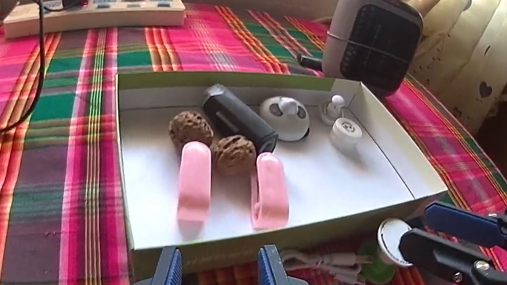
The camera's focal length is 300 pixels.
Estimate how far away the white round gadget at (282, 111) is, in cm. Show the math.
True span ≈ 4.3 cm
Edges: (272, 97), (303, 138)
Span in pixels = sqrt((303 - 272)^2 + (138 - 97)^2) = 51 px
Depth = focal length * true span / span in pixels = 300 * 4.3 / 51 = 25.3 cm
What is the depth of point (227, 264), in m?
0.16
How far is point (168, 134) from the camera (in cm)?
22.2
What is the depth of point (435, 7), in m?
0.49
